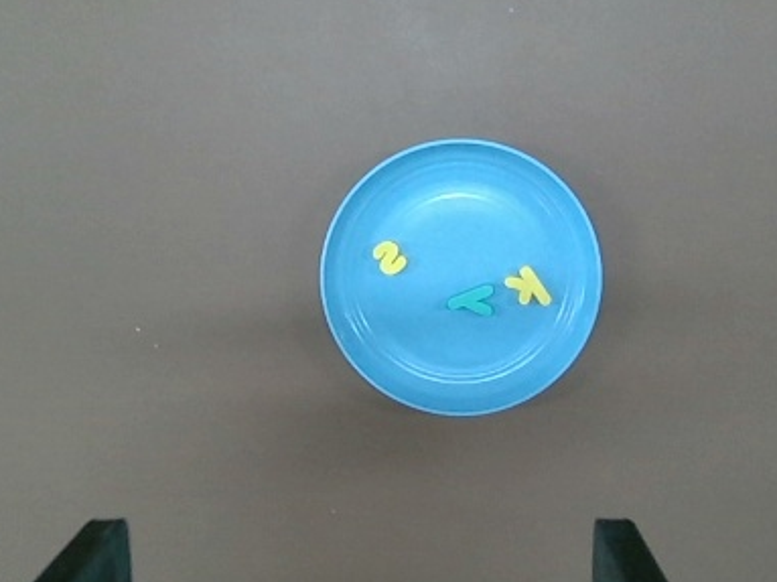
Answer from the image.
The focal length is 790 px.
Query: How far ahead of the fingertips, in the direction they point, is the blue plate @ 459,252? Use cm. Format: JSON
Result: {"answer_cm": 41}
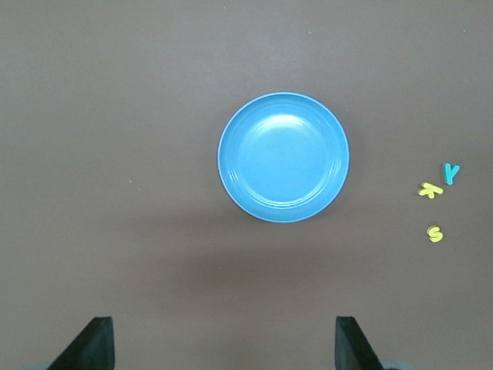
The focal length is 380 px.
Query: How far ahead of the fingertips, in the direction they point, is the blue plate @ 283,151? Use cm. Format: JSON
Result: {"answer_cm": 43}
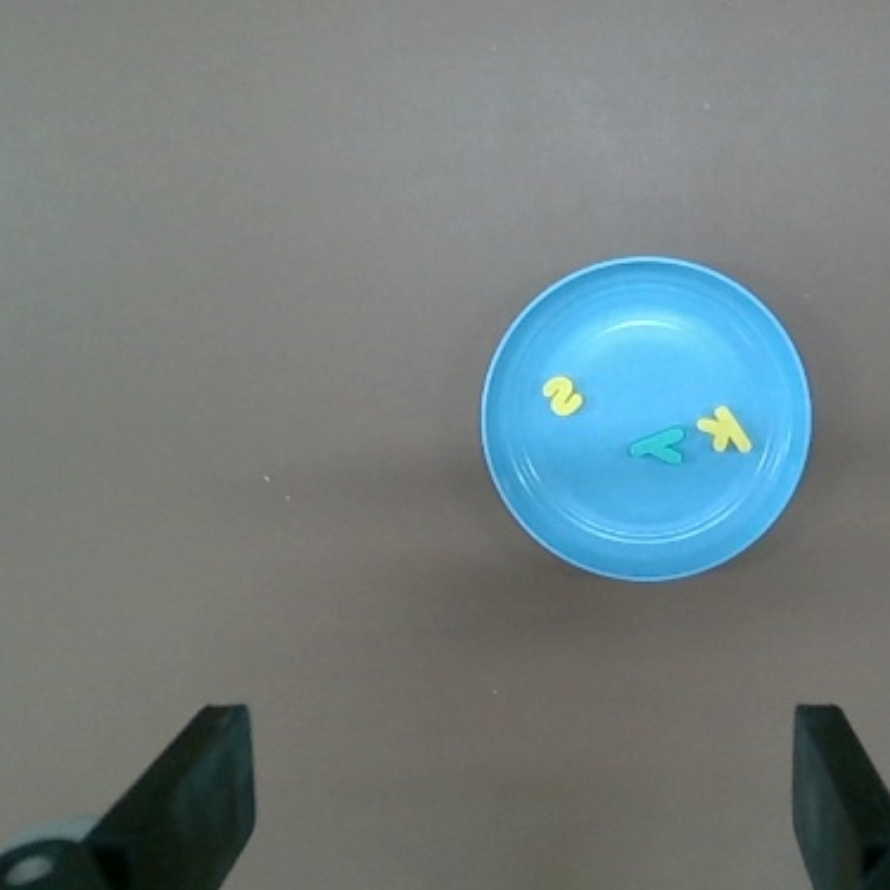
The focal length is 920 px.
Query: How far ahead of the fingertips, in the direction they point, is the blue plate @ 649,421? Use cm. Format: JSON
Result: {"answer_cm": 41}
